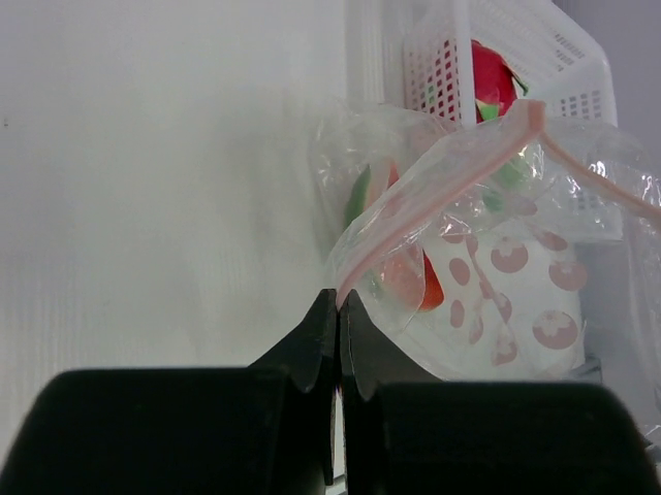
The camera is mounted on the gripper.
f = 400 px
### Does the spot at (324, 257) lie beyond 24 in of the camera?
Nope.

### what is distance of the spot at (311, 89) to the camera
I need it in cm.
36 cm.

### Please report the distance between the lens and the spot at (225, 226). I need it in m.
0.30 m.

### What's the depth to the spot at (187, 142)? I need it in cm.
29 cm.

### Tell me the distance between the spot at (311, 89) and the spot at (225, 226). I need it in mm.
153 mm.

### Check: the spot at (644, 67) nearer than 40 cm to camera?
Nope.

